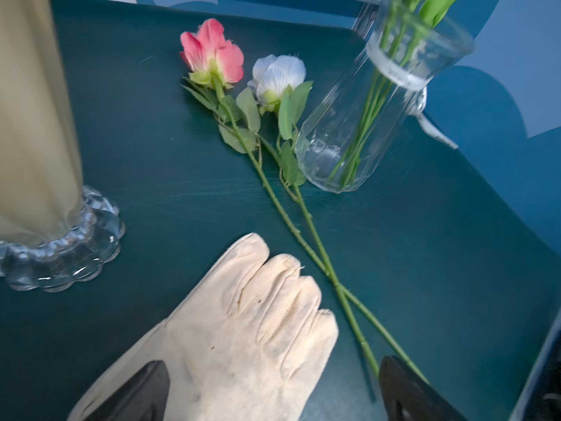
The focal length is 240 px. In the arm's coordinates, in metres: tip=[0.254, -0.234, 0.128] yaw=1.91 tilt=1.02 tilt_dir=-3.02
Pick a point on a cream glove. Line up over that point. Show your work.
Cream glove: pixel (242, 344)
Going straight down, the gripper lands at: (229, 363)
Error right in the picture ≈ 0.011 m
Error up in the picture ≈ 0.013 m
Picture right, in the arm's axes = (cos(yaw), sin(yaw)) = (cos(1.91), sin(1.91)) = (-0.333, 0.943)
Picture up, in the arm's axes = (-sin(yaw), cos(yaw)) = (-0.943, -0.333)
Move = error right × picture right + error up × picture up = 0.011 × (-0.333, 0.943) + 0.013 × (-0.943, -0.333) = (-0.016, 0.006) m
Target = tip + move = (0.254, -0.234) + (-0.016, 0.006) = (0.238, -0.228) m
Length of the move = √((-0.016)² + 0.006²) = 0.017 m
Lined up before moving (within 0.02 m)? 0.017 < 0.02, so yes
